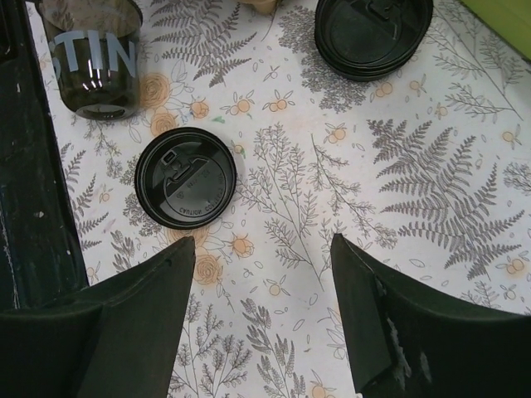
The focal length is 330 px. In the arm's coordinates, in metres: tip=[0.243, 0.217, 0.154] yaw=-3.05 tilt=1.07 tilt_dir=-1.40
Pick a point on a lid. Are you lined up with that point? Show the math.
Lid: at (185, 176)
Where the gripper would land if lowered vertically: (287, 254)
Offset right in the picture ~ -0.093 m
Offset up in the picture ~ 0.072 m
Picture right, in the arm's axes = (cos(yaw), sin(yaw)) = (cos(-3.05), sin(-3.05)) = (-0.996, -0.091)
Picture up, in the arm's axes = (-sin(yaw), cos(yaw)) = (0.091, -0.996)
Move = offset right * picture right + offset up * picture up = -0.093 * (-0.996, -0.091) + 0.072 * (0.091, -0.996) = (0.099, -0.063) m
New position = tip + move = (0.243, 0.217) + (0.099, -0.063) = (0.342, 0.154) m
Length of the move = sqrt(0.099**2 + (-0.063)**2) = 0.117 m
Lined up (within 0.02 m)? 0.117 >= 0.02, so no
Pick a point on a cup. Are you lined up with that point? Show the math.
Cup: at (93, 35)
Where the gripper would land if lowered vertically: (287, 254)
Offset right in the picture ~ -0.153 m
Offset up in the picture ~ 0.177 m
Picture right, in the arm's axes = (cos(yaw), sin(yaw)) = (cos(-3.05), sin(-3.05)) = (-0.996, -0.091)
Picture up, in the arm's axes = (-sin(yaw), cos(yaw)) = (0.091, -0.996)
Move = offset right * picture right + offset up * picture up = -0.153 * (-0.996, -0.091) + 0.177 * (0.091, -0.996) = (0.168, -0.162) m
New position = tip + move = (0.243, 0.217) + (0.168, -0.162) = (0.411, 0.055) m
Length of the move = sqrt(0.168**2 + (-0.162)**2) = 0.233 m
Lined up (within 0.02 m)? 0.233 >= 0.02, so no
